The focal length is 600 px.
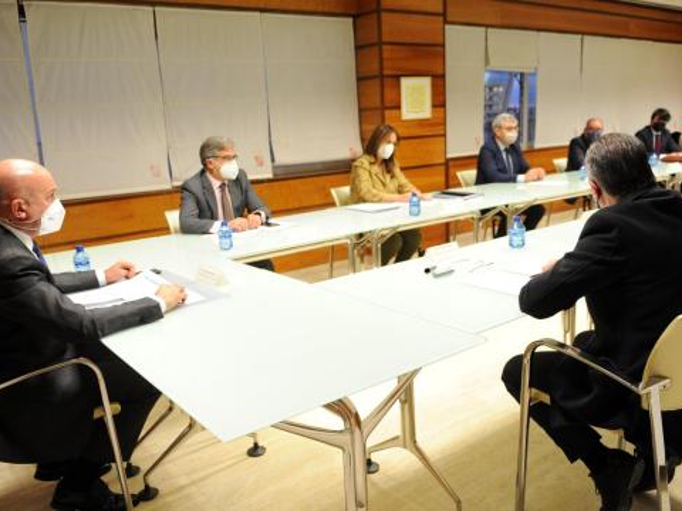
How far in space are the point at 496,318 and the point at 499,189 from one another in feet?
10.2

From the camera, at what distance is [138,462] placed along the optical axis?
2.51m

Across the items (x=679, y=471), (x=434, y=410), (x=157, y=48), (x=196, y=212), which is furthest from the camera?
(x=157, y=48)

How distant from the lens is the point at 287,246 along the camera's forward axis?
3.10 meters

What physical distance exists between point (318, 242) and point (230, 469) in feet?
4.23

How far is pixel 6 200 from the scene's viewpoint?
6.03 feet

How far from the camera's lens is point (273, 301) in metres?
2.11

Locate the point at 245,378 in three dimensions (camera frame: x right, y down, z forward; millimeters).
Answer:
(-234, 300, 1471)

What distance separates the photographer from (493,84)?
284 inches

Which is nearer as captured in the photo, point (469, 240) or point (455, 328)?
point (455, 328)

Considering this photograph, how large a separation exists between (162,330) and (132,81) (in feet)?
11.5

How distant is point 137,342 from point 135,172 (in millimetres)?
3418

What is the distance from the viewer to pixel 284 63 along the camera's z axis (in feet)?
18.2

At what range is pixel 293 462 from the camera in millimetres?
2438

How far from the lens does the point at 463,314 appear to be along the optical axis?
1.92 meters

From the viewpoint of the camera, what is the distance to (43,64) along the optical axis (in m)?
4.39

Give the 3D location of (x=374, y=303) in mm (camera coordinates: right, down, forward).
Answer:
(114, 163, 2067)

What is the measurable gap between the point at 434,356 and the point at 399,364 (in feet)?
0.32

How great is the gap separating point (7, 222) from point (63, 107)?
3.00 metres

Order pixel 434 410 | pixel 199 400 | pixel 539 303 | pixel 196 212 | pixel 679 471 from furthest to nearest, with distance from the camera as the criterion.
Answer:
pixel 196 212 > pixel 434 410 > pixel 679 471 > pixel 539 303 > pixel 199 400

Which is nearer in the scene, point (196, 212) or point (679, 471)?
point (679, 471)

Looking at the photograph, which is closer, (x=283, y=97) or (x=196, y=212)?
(x=196, y=212)

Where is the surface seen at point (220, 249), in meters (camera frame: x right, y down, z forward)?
(-0.60, -0.03, 3.04)
